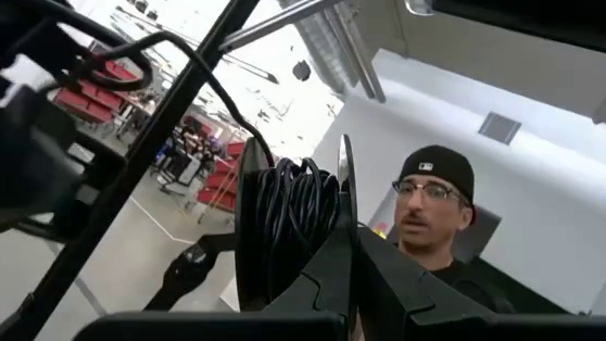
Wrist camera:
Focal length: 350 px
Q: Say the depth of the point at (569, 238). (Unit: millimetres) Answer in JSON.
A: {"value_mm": 2677}
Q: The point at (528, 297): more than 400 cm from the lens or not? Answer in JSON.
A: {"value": false}
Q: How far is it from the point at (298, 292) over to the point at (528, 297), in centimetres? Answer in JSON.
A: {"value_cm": 320.7}
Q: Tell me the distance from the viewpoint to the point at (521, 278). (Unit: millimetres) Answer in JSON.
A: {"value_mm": 2742}
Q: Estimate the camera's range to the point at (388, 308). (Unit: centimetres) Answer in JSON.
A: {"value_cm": 6.7}
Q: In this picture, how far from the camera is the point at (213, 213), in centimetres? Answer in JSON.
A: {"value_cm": 486.5}
